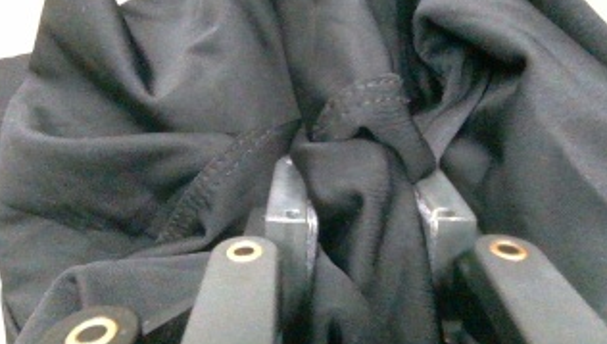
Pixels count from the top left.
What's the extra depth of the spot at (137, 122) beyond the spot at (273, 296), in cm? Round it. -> ~8 cm
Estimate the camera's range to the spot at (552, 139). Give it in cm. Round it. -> ~10 cm
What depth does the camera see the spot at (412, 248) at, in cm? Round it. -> ~8 cm
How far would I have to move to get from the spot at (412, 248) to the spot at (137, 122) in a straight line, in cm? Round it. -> ~10 cm
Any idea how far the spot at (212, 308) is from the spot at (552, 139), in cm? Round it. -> ~9 cm
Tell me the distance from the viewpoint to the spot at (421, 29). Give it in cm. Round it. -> ~13 cm
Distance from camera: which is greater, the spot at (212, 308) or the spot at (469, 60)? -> the spot at (469, 60)
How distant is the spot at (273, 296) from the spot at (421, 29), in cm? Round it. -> ~10 cm
